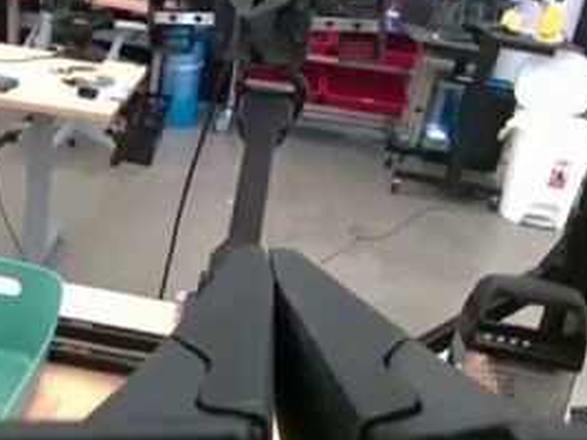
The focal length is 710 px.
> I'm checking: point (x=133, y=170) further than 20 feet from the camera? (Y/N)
N.
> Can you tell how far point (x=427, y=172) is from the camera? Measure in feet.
14.2 feet.
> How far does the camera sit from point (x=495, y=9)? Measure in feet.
13.5 feet.
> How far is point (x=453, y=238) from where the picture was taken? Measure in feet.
12.1 feet.
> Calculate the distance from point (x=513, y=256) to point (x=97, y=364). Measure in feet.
10.0 feet.
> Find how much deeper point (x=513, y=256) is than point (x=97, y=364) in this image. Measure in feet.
9.1 feet.
